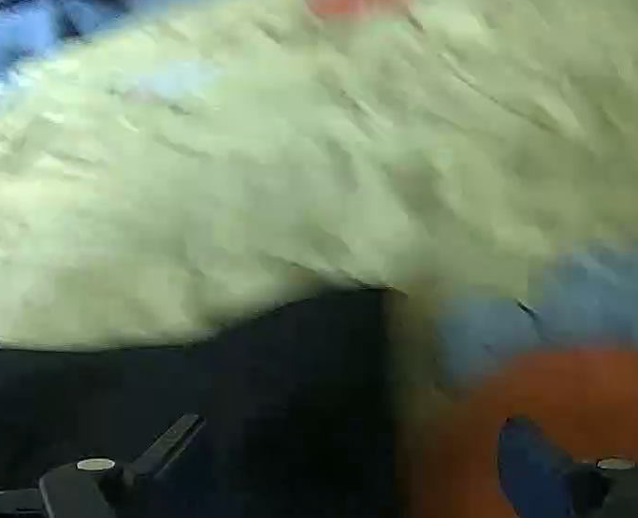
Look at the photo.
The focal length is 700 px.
How far would I have to move to get from the spot at pixel (586, 324) to the spot at pixel (98, 107) in a straight line (metres)? Answer in a sentence. -> The direct distance between the spot at pixel (586, 324) and the spot at pixel (98, 107) works out to 0.392 m.
Note to self: check how much farther the spot at pixel (98, 107) is from the camera than the spot at pixel (624, 438). (in metres) Answer in a sentence. -> The depth of the spot at pixel (98, 107) minus the depth of the spot at pixel (624, 438) comes out to 0.321 m.
What's the distance to the spot at pixel (7, 294) from the camera position (metres)? Answer in a sentence. -> The spot at pixel (7, 294) appears at a camera distance of 0.310 m.
Depth difference? the spot at pixel (504, 279) vs. the spot at pixel (281, 414). (in metres) Answer in a sentence. -> Measured from the camera, the spot at pixel (504, 279) sits behind the spot at pixel (281, 414) by 0.043 m.
